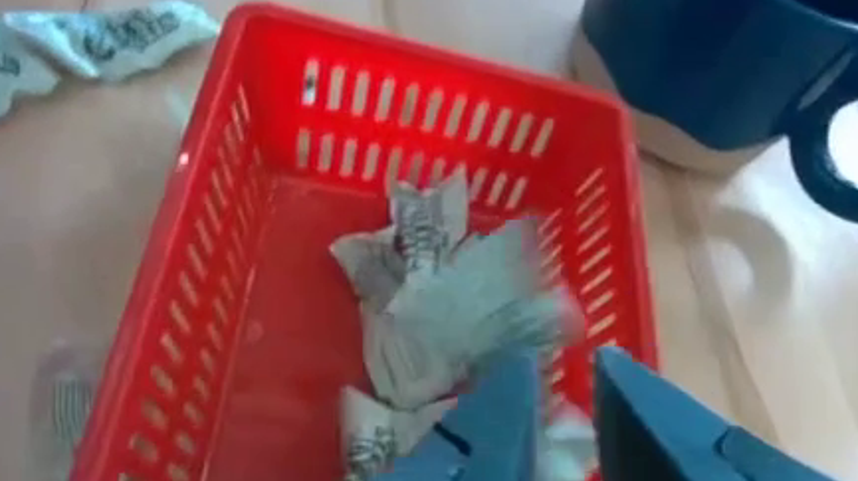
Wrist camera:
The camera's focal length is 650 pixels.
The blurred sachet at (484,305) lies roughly 3.1 inches from the fingertips.
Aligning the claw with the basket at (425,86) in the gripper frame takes 1.5 inches left and 1.6 inches up.
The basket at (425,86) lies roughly 4.3 inches from the fingertips.
